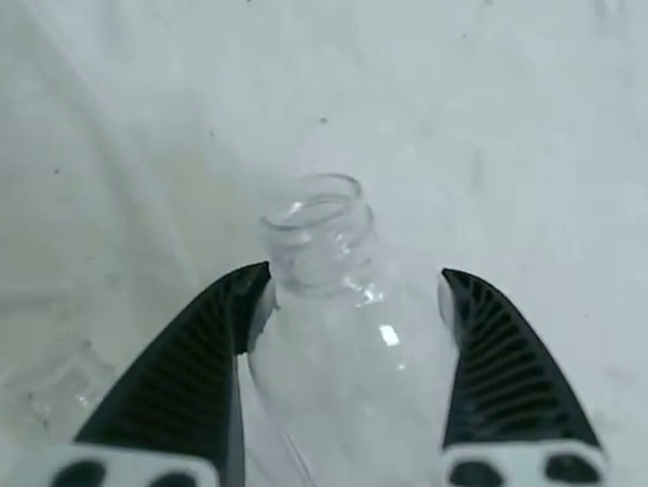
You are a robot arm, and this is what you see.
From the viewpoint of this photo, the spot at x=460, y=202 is 17.1 centimeters away.
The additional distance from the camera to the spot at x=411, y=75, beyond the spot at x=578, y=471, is 8.9 centimeters.
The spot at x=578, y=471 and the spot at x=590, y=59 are 13.8 centimeters apart.
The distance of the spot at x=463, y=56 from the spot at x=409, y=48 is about 1.7 centimeters.
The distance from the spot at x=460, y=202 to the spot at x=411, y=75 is 4.1 centimeters.
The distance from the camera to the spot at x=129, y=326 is 16.0 centimeters.
